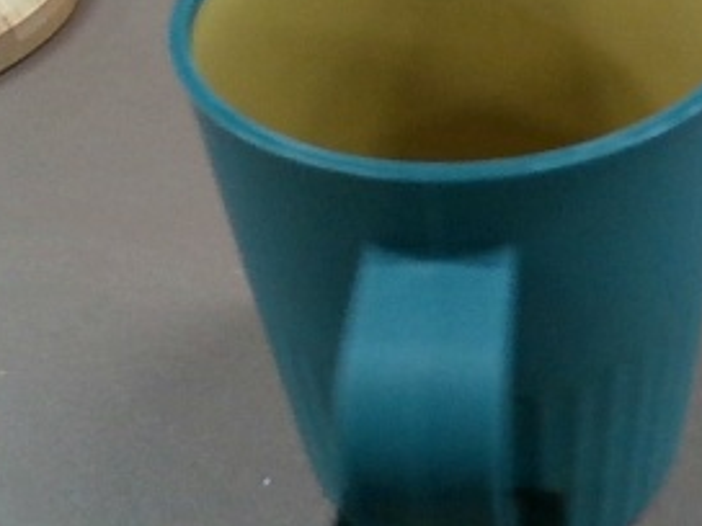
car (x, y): no car in this image
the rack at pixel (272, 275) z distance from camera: can't see any rack
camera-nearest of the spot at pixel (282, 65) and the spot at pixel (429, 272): the spot at pixel (429, 272)
